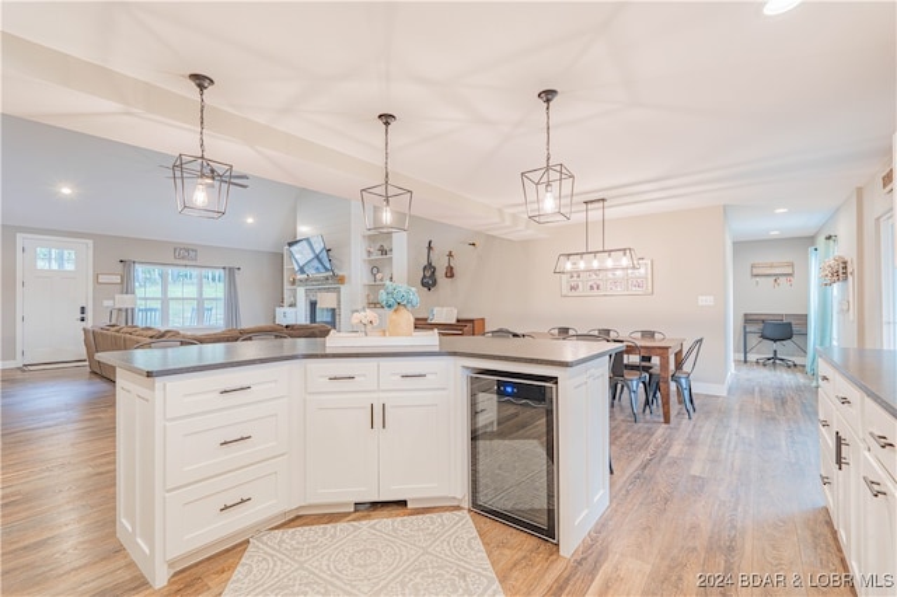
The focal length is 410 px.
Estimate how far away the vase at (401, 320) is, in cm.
257.6
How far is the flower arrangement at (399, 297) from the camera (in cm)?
258.6
